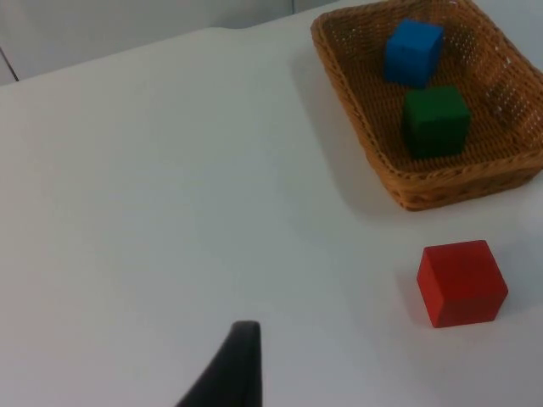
Q: Say the depth of the spot at (103, 135). Report lengths in m.
A: 0.607
Q: Nearer to camera: the red cube located at (461, 282), or the basket located at (457, 189)?
A: red cube
Q: So is the spot at (226, 253) further from the camera than 0.9 metres, would you say? (Y/N)
A: N
